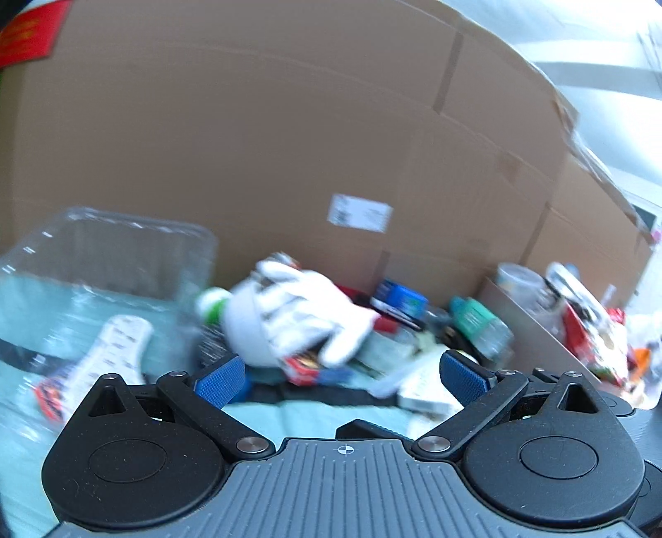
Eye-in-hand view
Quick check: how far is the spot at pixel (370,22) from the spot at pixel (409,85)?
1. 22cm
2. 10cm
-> 2
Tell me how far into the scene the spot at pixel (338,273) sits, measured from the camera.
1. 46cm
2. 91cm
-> 1
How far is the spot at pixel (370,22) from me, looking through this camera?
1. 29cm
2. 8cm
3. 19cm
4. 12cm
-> 1
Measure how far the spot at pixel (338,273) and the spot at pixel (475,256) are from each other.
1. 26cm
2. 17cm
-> 1
